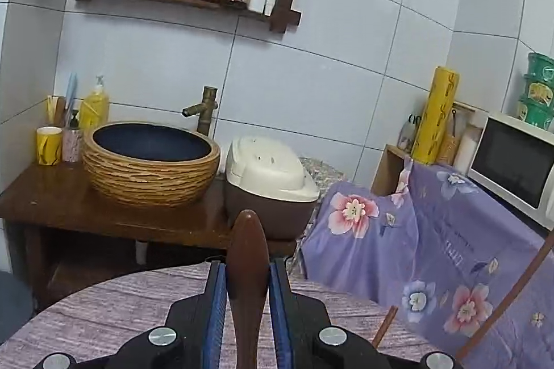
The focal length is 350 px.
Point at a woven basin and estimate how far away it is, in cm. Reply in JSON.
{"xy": [150, 164], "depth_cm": 77.1}
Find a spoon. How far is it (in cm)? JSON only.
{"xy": [245, 311], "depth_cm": 12.0}
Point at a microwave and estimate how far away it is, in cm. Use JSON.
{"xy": [525, 164], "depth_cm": 77.7}
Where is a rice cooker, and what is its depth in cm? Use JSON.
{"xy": [267, 181], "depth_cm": 78.1}
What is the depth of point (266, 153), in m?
0.882
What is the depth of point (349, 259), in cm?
86.7
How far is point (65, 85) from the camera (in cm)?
104.7
